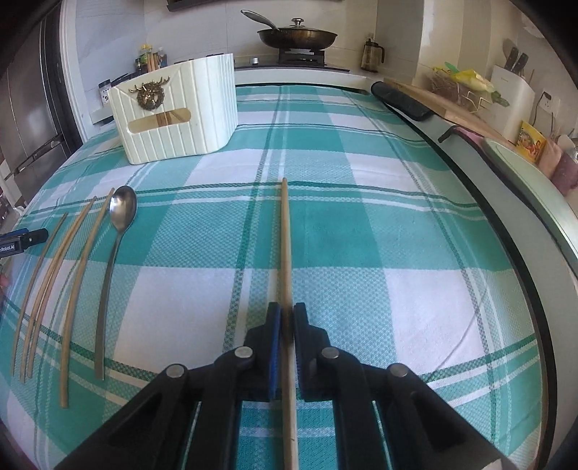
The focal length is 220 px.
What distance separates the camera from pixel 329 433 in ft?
0.273

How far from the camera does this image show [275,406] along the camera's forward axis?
0.094m

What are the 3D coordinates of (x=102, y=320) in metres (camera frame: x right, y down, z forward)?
(-0.133, 0.051, 0.115)

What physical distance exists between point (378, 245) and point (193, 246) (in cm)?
14.0

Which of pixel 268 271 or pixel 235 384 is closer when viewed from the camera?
pixel 235 384

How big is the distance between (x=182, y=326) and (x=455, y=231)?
244 mm

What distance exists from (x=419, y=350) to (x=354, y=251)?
0.274 feet

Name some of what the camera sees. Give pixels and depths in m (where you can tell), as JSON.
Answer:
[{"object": "single wooden chopstick", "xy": [285, 235], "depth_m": 0.159}, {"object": "lidded pan", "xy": [296, 35]}, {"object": "cream utensil holder", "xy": [173, 116], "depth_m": 0.201}, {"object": "metal spoon", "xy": [120, 209], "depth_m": 0.166}, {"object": "knife block", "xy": [511, 93]}]

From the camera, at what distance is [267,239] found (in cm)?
16.2

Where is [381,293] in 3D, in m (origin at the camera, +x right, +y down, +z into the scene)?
(0.063, 0.028, 0.134)

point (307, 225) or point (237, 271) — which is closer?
point (237, 271)

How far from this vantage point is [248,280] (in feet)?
0.465

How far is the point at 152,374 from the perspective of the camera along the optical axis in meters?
0.098

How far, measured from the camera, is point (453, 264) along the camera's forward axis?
146mm

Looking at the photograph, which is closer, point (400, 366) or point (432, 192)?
point (400, 366)

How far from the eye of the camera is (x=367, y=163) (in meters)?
0.237

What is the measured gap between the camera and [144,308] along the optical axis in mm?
125

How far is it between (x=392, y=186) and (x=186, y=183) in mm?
218
